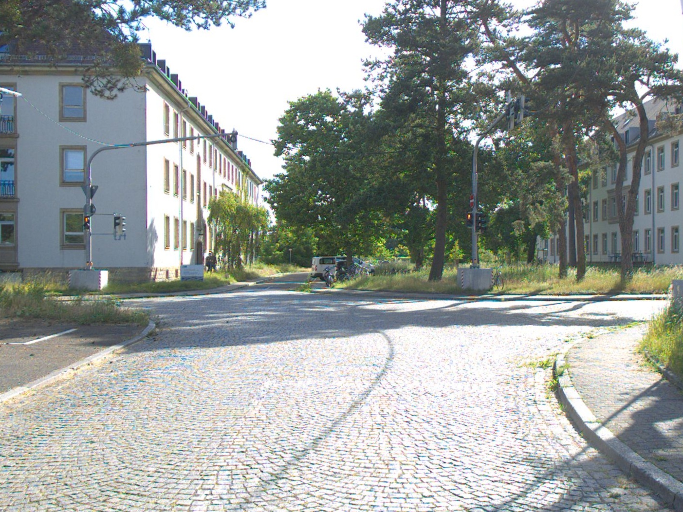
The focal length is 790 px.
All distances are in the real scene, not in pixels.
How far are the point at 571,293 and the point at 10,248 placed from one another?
31.5m

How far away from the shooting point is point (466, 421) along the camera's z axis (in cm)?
757

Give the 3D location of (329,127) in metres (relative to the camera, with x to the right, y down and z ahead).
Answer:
(-0.83, -8.68, 55.78)

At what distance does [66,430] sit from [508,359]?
732 centimetres

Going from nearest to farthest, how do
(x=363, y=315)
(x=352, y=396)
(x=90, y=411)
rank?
(x=90, y=411)
(x=352, y=396)
(x=363, y=315)

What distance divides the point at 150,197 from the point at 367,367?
3776cm

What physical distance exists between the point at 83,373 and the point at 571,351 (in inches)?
305

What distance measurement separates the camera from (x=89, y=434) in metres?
7.17

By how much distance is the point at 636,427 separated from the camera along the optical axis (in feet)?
22.7

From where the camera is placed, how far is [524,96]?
35067mm

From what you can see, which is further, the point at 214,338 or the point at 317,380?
the point at 214,338

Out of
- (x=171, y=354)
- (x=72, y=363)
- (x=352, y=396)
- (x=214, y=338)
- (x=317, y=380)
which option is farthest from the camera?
(x=214, y=338)

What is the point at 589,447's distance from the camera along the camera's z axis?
264 inches

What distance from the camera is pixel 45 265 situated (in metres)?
46.0

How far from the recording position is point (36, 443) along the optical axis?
675 centimetres

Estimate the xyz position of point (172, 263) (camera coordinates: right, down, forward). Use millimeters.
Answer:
(-11191, 435, 52583)

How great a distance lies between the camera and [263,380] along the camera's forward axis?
10084mm

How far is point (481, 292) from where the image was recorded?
34013 mm

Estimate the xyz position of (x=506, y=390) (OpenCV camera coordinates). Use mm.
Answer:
(2021, 1576, 9551)

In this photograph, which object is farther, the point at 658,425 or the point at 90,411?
the point at 90,411

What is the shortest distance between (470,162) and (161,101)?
22027 mm

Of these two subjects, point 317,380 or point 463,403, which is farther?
point 317,380

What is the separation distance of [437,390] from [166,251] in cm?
4317
